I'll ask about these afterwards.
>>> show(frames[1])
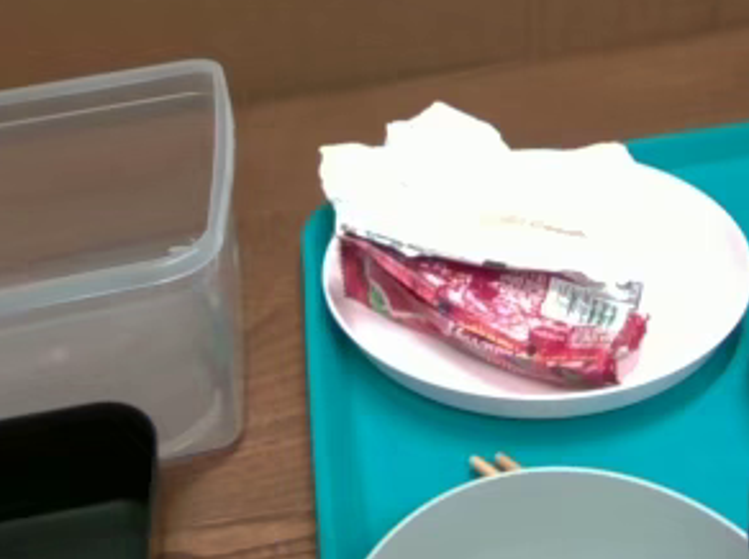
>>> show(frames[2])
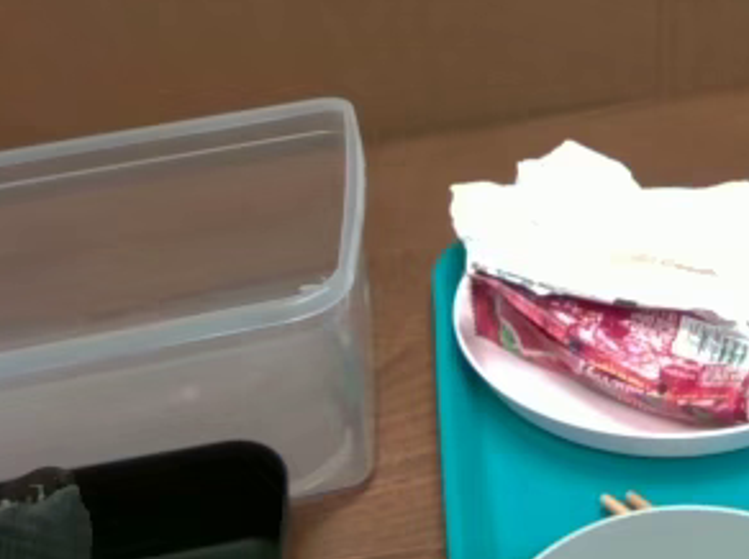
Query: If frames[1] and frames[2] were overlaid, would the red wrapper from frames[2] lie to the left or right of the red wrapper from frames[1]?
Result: right
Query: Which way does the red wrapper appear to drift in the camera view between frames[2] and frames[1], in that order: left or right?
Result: left
